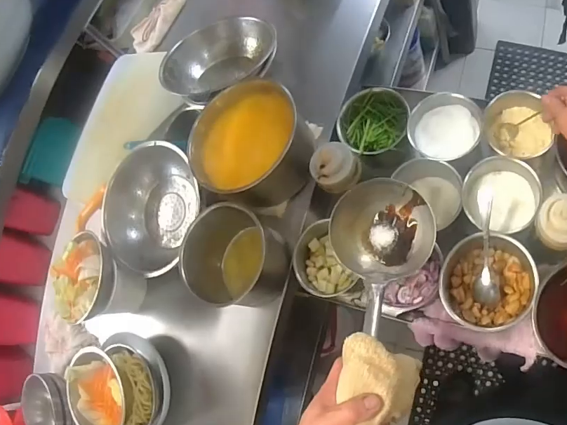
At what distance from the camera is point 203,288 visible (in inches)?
27.46

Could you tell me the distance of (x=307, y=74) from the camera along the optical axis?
2.767ft

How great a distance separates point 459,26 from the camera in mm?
1322

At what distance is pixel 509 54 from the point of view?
1408mm

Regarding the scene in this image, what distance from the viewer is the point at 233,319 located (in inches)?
27.98

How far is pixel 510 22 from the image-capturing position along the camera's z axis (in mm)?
1454

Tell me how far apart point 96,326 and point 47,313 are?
0.545 ft

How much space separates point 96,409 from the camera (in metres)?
0.679

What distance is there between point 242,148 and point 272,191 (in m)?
0.087

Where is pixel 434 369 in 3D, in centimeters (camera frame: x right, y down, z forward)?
(46.6, 50.2, 124.2)

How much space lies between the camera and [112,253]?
2.465 feet

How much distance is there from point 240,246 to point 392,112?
13.71 inches

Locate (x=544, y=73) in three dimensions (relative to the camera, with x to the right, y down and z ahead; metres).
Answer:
(0.920, -0.541, 1.311)

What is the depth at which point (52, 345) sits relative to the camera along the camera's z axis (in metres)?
0.894

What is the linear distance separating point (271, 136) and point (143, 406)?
51.2 cm

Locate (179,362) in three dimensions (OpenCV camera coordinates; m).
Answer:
(-0.203, 0.265, 0.743)
